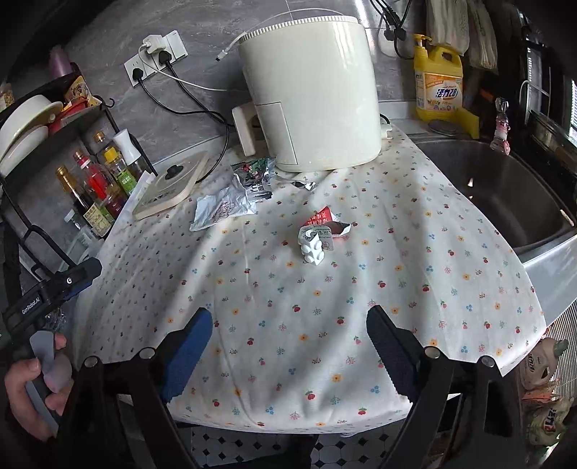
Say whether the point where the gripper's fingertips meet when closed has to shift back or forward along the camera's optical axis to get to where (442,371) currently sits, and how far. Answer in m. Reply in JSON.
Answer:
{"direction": "back", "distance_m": 0.075}

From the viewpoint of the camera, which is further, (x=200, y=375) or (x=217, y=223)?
(x=217, y=223)

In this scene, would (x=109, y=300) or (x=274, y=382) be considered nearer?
(x=274, y=382)

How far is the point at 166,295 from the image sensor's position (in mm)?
269

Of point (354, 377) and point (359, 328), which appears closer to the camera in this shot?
point (354, 377)

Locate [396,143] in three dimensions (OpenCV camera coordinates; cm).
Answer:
(20.7, -19.9, 35.3)

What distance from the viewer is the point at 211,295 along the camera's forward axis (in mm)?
251

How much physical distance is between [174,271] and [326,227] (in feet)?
0.74

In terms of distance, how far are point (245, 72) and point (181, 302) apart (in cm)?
34.2

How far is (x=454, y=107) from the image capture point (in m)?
0.36

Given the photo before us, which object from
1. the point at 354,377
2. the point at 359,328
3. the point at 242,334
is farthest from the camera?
the point at 242,334

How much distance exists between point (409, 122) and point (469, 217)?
374mm

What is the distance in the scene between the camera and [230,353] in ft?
0.65

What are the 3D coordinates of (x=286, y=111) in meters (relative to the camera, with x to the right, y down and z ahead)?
(-0.002, -0.196, 0.278)

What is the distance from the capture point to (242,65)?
248 millimetres

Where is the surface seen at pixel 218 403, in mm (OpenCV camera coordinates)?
(-65, 146, 162)

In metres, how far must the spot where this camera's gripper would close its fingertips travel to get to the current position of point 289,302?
0.09

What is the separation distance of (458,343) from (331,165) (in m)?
0.31

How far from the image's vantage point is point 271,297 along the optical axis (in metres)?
0.23

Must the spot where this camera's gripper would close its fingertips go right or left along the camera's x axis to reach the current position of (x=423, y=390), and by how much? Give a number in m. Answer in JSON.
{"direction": "right", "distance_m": 0.041}

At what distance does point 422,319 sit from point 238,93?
58.1 centimetres

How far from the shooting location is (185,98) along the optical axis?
43.4 centimetres

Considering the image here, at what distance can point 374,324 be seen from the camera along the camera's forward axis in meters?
0.10

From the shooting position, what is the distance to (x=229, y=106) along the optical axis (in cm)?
47.0

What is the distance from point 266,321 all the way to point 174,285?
0.497 ft

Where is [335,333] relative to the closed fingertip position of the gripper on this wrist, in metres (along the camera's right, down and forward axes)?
(0.041, 0.041, 0.056)

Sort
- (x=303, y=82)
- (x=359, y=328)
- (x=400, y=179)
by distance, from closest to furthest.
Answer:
(x=359, y=328)
(x=303, y=82)
(x=400, y=179)
